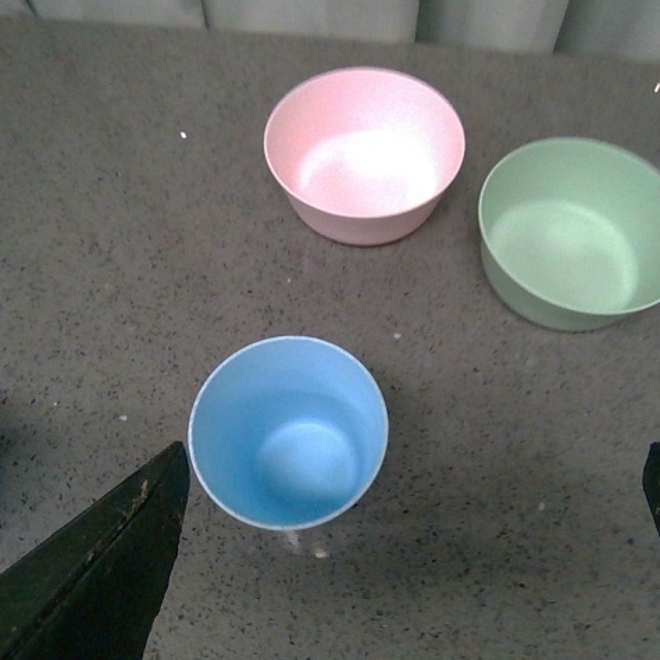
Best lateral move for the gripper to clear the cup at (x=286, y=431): right.
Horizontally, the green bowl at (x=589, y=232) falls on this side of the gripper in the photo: right
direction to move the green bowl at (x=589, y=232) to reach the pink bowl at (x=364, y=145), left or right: left
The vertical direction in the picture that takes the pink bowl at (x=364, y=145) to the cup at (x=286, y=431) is down.
